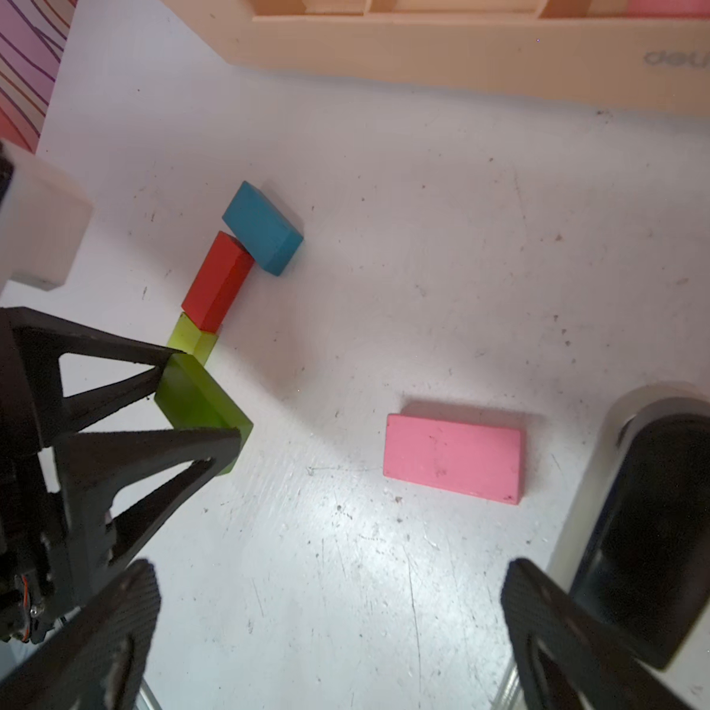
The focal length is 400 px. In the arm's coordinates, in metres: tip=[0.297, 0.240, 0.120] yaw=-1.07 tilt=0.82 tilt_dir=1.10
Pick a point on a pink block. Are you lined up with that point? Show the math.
Pink block: pixel (452, 458)
Spot straight below the gripper: (459, 508)
Error right in the image ≈ 0.002 m
Error up in the image ≈ 0.022 m
Image right, in the arm's axes = (cos(yaw), sin(yaw)) = (cos(-1.07), sin(-1.07)) = (0.480, -0.877)
Image up, in the arm's axes = (-sin(yaw), cos(yaw)) = (0.877, 0.480)
Move = error right · image right + error up · image up = 0.002 · (0.480, -0.877) + 0.022 · (0.877, 0.480) = (0.020, 0.009) m
Goal = tip + move = (0.297, 0.240) + (0.020, 0.009) = (0.317, 0.249) m
Length of the move = √(0.020² + 0.009²) = 0.022 m
Lined up (within 0.02 m)? 0.022 ≥ 0.02, so no
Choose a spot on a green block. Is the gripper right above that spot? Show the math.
Green block: pixel (198, 400)
Spot straight below the gripper: (459, 508)
Error right in the image ≈ -0.113 m
Error up in the image ≈ 0.047 m
Image right, in the arm's axes = (cos(yaw), sin(yaw)) = (cos(-1.07), sin(-1.07)) = (0.480, -0.877)
Image up, in the arm's axes = (-sin(yaw), cos(yaw)) = (0.877, 0.480)
Move = error right · image right + error up · image up = -0.113 · (0.480, -0.877) + 0.047 · (0.877, 0.480) = (-0.013, 0.122) m
Goal = tip + move = (0.297, 0.240) + (-0.013, 0.122) = (0.284, 0.362) m
Length of the move = √((-0.013)² + 0.122²) = 0.123 m
Lined up (within 0.02 m)? 0.123 ≥ 0.02, so no
